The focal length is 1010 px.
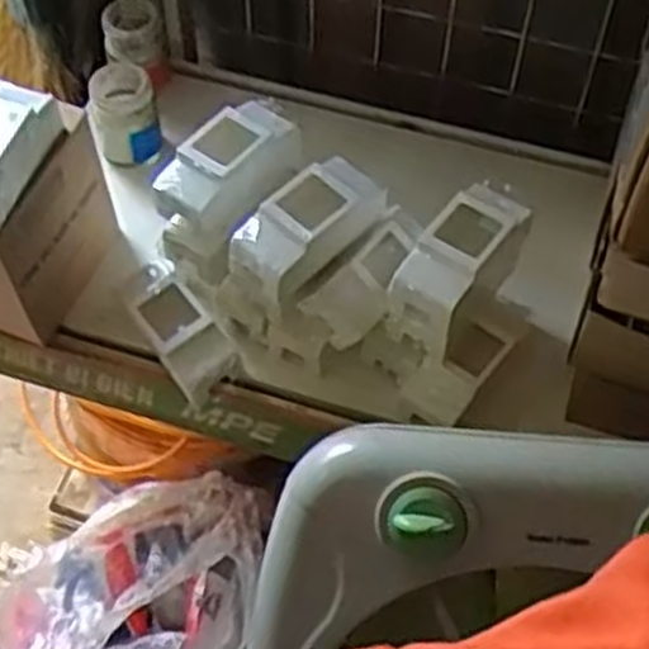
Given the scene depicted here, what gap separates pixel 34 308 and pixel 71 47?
423 mm

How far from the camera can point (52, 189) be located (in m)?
0.68

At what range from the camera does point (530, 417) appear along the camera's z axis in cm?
70.5

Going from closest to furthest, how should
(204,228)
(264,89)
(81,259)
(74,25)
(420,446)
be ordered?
(420,446)
(204,228)
(81,259)
(264,89)
(74,25)

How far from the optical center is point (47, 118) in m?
0.66

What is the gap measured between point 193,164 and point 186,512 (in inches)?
9.76

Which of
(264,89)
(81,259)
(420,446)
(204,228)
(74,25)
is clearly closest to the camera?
(420,446)

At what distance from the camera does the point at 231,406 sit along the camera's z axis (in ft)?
2.32

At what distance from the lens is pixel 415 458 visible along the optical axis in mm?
592

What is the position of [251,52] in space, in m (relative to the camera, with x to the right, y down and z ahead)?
(-0.072, -0.267, 0.999)

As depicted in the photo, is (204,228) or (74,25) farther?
(74,25)

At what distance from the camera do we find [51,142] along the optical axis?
2.176ft

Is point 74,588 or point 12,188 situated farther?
point 74,588

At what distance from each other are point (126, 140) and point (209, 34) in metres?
0.28

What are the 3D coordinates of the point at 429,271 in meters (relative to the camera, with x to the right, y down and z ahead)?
(0.063, -0.032, 0.616)

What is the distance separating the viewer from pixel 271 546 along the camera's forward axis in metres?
0.60

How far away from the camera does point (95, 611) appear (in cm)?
67.4

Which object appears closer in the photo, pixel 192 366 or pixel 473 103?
pixel 192 366

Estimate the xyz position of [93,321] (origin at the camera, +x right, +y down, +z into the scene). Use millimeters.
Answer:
(-168, -2, 731)

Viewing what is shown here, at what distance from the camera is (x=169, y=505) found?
0.75 m

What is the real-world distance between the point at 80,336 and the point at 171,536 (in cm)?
16.0

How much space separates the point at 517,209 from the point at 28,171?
1.029 feet

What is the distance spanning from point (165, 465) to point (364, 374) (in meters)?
0.25
